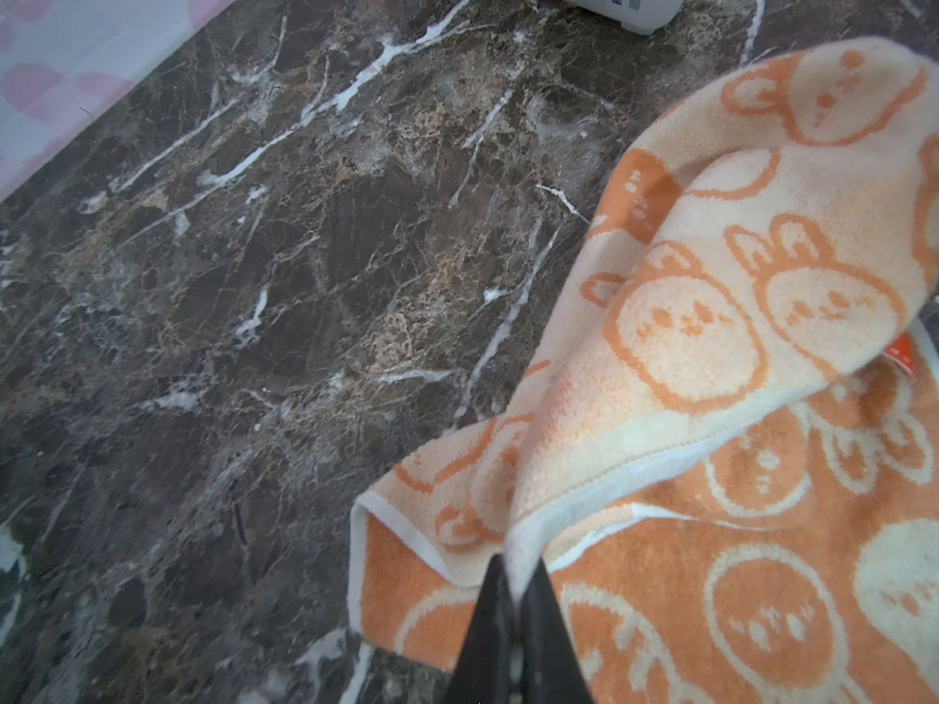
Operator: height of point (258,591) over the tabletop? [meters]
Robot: 0.000 meters.
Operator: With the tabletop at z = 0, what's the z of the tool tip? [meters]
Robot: 0.070 meters.
